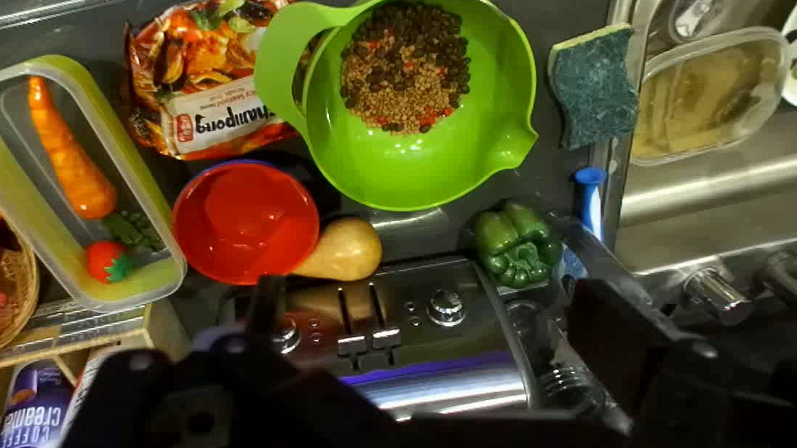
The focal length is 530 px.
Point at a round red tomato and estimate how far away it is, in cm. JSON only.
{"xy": [102, 260], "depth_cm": 52.2}
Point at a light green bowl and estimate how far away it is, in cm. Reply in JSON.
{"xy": [404, 174], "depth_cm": 51.1}
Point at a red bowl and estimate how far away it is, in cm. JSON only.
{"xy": [244, 215], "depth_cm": 54.8}
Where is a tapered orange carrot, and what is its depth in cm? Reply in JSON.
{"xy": [73, 160], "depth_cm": 46.3}
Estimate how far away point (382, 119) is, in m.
0.504
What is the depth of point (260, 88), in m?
0.406
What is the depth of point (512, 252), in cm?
53.5
